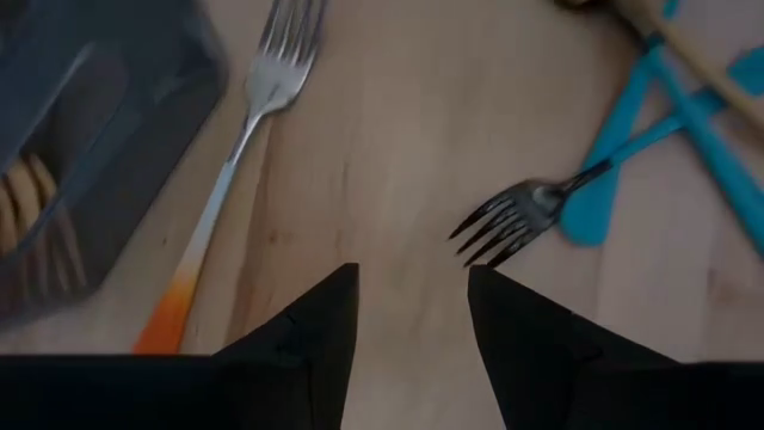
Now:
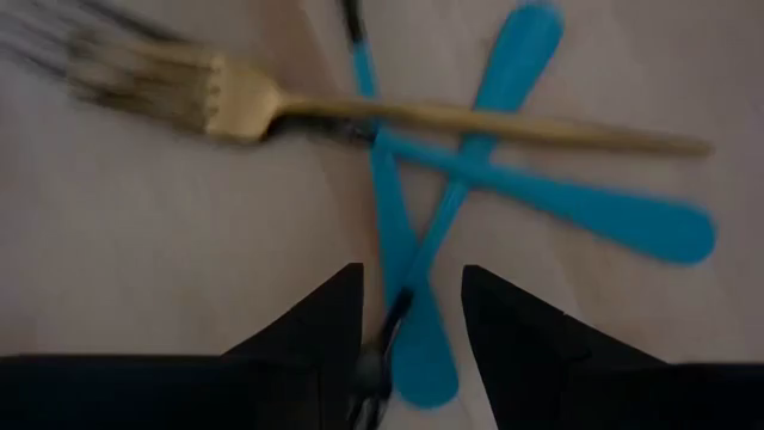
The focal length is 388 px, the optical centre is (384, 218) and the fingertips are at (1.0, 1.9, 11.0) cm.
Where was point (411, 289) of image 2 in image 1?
[612, 164]
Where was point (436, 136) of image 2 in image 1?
[688, 75]
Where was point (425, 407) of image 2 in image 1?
[573, 244]
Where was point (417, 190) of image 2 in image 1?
[648, 107]
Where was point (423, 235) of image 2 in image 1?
[634, 137]
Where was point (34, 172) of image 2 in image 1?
out of view
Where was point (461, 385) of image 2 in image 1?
[606, 239]
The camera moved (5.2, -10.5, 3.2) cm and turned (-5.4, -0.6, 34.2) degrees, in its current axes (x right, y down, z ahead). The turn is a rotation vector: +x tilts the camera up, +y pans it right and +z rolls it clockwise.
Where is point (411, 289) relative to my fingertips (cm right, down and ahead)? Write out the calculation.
Same point in image 1: (612, 164)
Lens distortion: small
Corrected for the turn = (612, 164) rotated by (5.4, 0.6, -34.2) degrees = (541, 2)
Parallax in y = 2 - 289 = -287 px
Pixels from centre = 2 - 218 = -216 px
Depth = (focal length × move down - pixels from centre × move ahead) / parallax = (388 × (-10.5) - (-216) × 3.2) / (-287) = (-4074 - (-691.2)) / (-287) = -3382.8 / (-287) = 11.8 cm
Right of the camera = (x - centre x) × depth / focal length = (411 - 384) × 11.8 / 388 = 0.8 cm
Down from the camera = (y - centre y) × depth / focal length = (289 - 218) × 11.8 / 388 = 2.2 cm
From the fingertips = (right, down, depth) - fingertips = (0.8, 2.2, 11.8) - (1.0, 1.9, 11.0) = (-0.2, 0.3, 0.8) cm
Between the fingers? maybe
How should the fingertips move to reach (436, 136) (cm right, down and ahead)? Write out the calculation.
Same point in image 1: (688, 75)
Lens distortion: small
Corrected for the turn = (688, 75) rotated by (5.4, 0.6, -34.2) degrees = (560, -128)
Parallax in y = -128 - 136 = -264 px
Pixels from centre = -128 - 218 = -346 px
Depth = (focal length × move down - pixels from centre × move ahead) / parallax = (388 × (-10.5) - (-346) × 3.2) / (-264) = (-4074 - (-1107.2)) / (-264) = -2966.8 / (-264) = 11.2 cm
Right of the camera = (x - centre x) × depth / focal length = (436 - 384) × 11.2 / 388 = 1.5 cm
Down from the camera = (y - centre y) × depth / focal length = (136 - 218) × 11.2 / 388 = -2.4 cm
From the fingertips = (right, down, depth) - fingertips = (1.5, -2.4, 11.2) - (1.0, 1.9, 11.0) = (0.5, -4.3, 0.2) cm
Between the fingers? no
